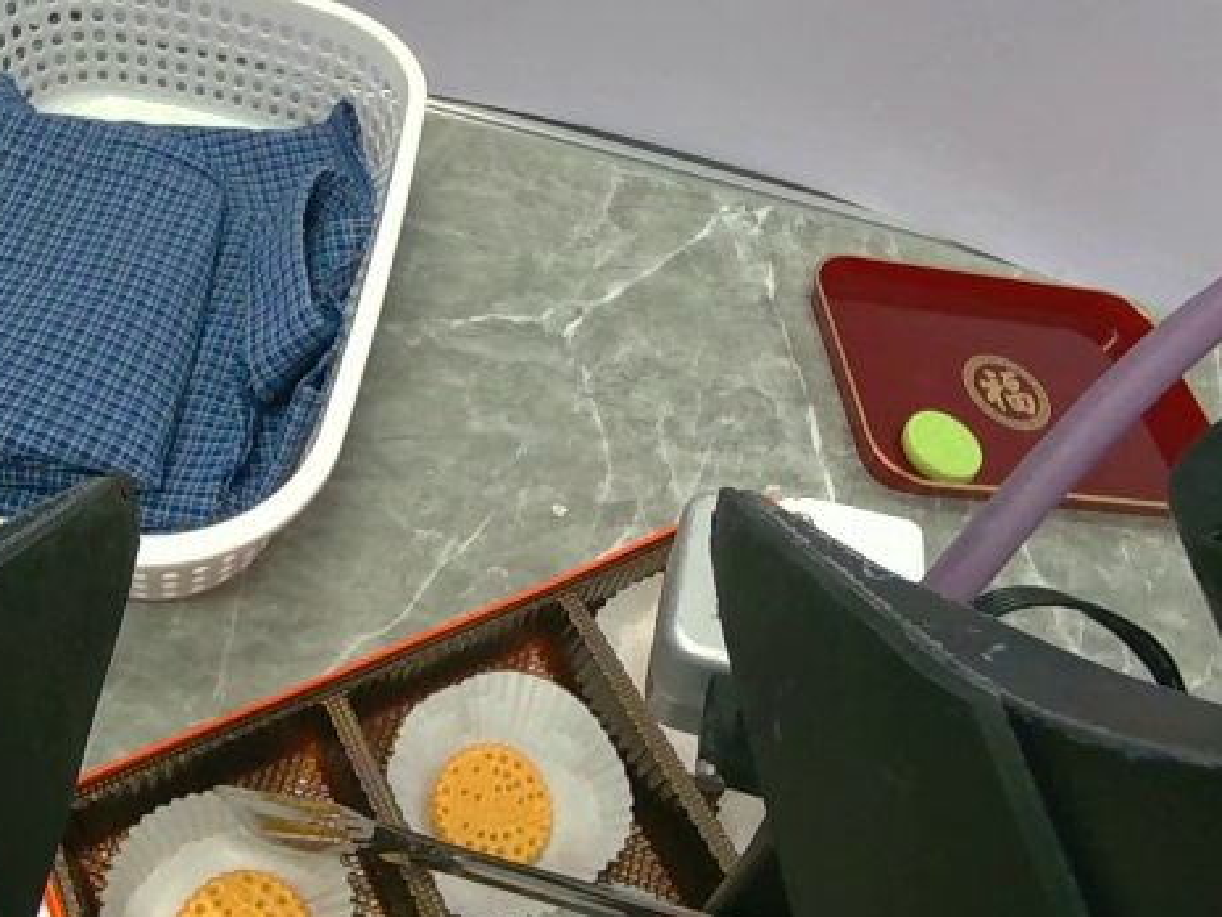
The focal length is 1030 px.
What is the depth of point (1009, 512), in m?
0.142
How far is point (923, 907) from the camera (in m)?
0.080
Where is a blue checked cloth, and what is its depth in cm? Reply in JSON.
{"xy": [101, 299], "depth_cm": 45.6}
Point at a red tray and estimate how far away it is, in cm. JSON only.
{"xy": [988, 351], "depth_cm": 63.0}
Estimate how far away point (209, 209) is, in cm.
51.3
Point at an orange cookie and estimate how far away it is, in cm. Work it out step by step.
Location: (493, 807)
Edges: (438, 780), (551, 818)
Size in the image = sqrt((551 - 438)**2 + (818 - 780)**2) = 119 px
Real size ~ 4.6 cm
Distance from the camera = focal length * real size / size in the image = 1030 * 4.6 / 119 = 39.8 cm
